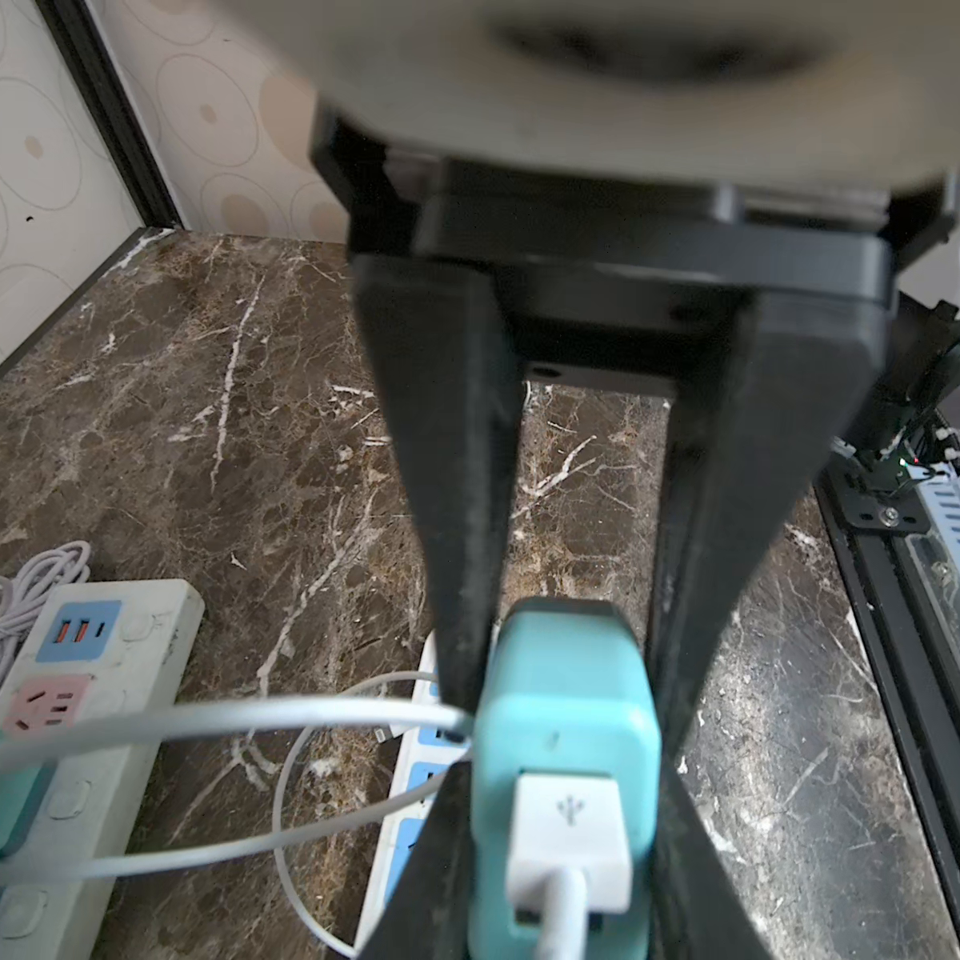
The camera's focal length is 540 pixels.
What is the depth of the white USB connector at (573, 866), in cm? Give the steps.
Physical size ~ 1.4 cm
Opposite edges: (506, 866), (632, 866)
Size in pixels = 632 - 506 = 126 px
Depth = focal length * physical size / size in pixels = 540 * 1.4 / 126 = 6.0 cm
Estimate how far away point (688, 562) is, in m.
0.090
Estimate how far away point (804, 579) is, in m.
0.398
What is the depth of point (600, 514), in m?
0.420
